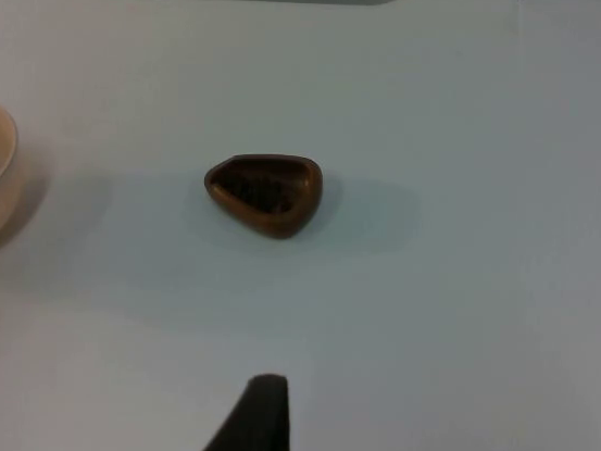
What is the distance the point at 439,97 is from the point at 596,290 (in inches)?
9.36

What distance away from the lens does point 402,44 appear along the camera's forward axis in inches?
26.50

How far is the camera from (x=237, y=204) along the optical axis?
503mm

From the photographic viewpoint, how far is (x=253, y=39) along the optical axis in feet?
2.28

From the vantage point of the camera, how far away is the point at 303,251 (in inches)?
19.72

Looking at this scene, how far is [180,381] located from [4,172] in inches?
7.69

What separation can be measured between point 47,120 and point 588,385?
0.51 metres

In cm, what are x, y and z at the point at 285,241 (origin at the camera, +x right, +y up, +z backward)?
(-1.2, -1.3, -50.9)

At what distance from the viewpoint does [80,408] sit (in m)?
0.43

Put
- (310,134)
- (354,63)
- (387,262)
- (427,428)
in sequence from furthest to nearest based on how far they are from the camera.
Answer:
(354,63) > (310,134) > (387,262) > (427,428)

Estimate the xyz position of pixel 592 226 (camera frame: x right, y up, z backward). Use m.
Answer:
(0.220, -0.001, -0.498)

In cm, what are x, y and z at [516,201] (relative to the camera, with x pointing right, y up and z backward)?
(17.0, 1.9, -52.0)

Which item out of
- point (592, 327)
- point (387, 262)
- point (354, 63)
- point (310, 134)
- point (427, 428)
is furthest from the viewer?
point (354, 63)

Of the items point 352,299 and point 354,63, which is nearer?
point 352,299

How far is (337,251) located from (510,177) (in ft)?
0.52

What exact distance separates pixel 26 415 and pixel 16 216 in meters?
0.18

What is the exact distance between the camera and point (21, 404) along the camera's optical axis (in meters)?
0.43

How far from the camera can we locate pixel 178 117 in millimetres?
616

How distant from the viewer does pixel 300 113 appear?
610mm

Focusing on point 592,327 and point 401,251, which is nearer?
point 592,327

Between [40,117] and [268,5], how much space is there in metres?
0.27

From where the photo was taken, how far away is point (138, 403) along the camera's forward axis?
0.43m
